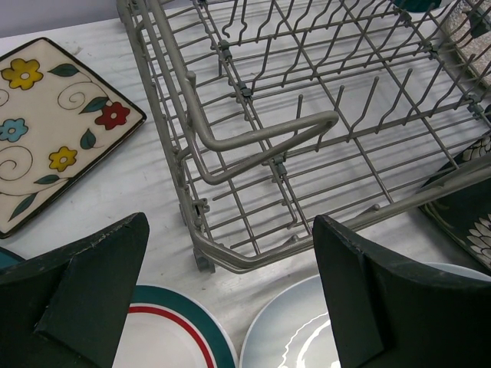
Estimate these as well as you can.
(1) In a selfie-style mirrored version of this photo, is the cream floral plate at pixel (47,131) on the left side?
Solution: no
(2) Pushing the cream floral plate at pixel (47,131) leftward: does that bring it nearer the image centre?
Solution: no
